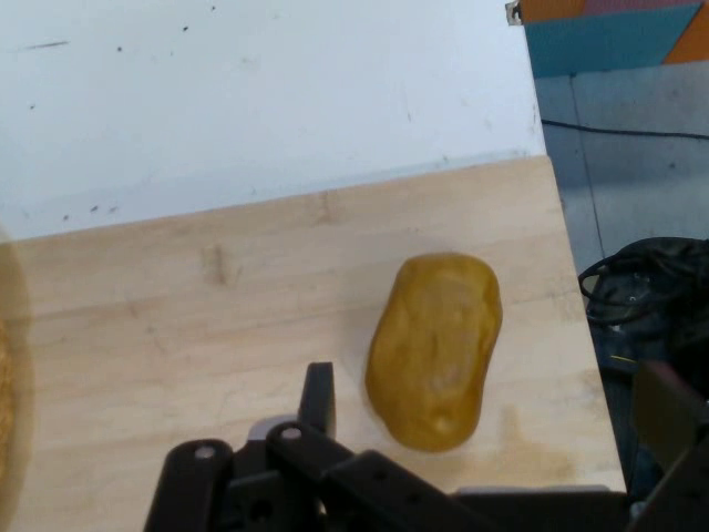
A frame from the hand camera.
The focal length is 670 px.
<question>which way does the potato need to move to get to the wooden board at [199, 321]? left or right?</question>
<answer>Left</answer>
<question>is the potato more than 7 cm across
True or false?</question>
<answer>False</answer>
